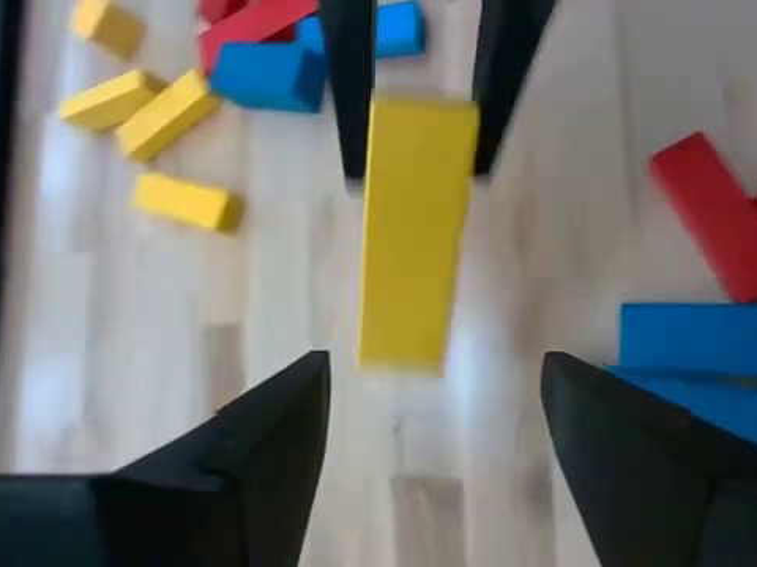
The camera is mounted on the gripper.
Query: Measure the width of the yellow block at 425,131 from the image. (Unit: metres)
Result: about 0.024 m
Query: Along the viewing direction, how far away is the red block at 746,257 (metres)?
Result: about 0.213 m
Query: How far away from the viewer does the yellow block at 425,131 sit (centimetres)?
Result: about 11.8 cm
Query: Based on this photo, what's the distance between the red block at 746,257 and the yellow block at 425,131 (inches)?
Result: about 6.8 in
